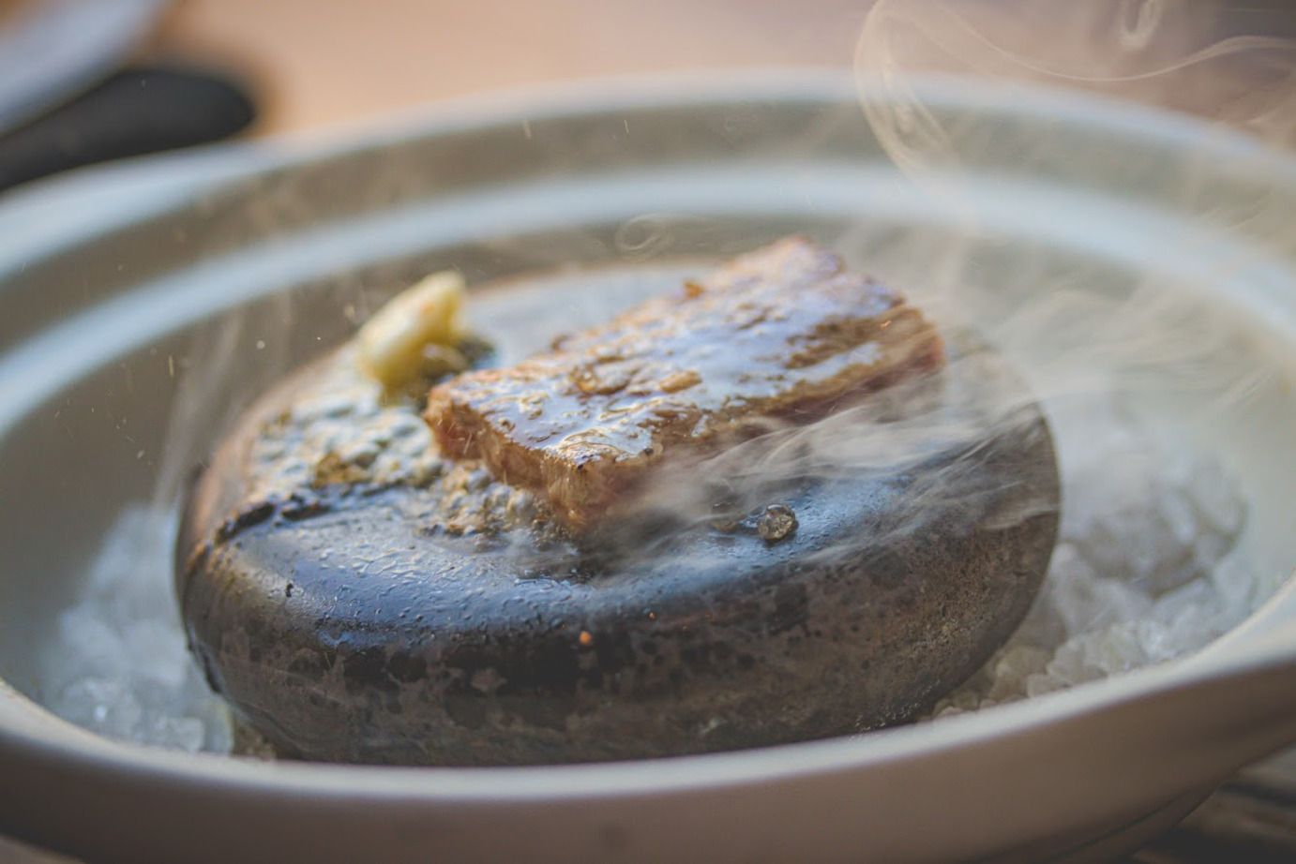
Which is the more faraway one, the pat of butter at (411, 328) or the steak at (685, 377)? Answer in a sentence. Of the pat of butter at (411, 328) and the steak at (685, 377), the camera is farther from the pat of butter.
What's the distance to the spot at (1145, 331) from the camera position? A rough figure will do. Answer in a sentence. The z-distance from the camera to the spot at (1145, 331) is 25 centimeters.
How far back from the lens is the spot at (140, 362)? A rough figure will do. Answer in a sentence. The range from the camera to the spot at (140, 362) is 25 centimeters.
